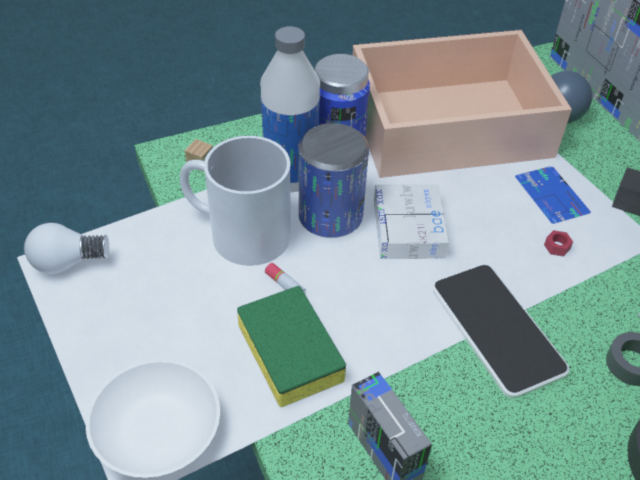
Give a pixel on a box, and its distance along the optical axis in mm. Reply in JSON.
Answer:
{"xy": [387, 430], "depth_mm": 649}

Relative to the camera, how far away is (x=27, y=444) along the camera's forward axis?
1534 mm

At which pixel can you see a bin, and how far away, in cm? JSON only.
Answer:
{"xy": [458, 91], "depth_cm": 106.5}

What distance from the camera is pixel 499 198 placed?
0.93m

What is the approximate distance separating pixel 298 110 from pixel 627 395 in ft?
1.43

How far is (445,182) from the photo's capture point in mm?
949

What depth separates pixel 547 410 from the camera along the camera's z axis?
29.29 inches

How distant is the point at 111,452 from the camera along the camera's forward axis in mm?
691

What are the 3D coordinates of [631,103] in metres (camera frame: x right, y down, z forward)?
(0.394, -0.173, 1.001)

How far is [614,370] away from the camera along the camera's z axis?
0.77 meters

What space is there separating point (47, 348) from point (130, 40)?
114.6cm

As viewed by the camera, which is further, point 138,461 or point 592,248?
point 592,248

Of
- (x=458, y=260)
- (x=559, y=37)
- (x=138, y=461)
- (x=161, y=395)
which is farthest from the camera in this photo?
(x=559, y=37)

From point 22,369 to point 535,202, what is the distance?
117.2 cm

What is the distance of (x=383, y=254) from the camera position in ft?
2.82

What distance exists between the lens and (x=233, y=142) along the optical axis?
0.83 metres

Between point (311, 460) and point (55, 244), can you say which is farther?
point (55, 244)

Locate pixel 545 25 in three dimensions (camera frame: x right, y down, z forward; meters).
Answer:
(0.730, -0.694, 2.563)

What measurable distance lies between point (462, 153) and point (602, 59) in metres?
0.25
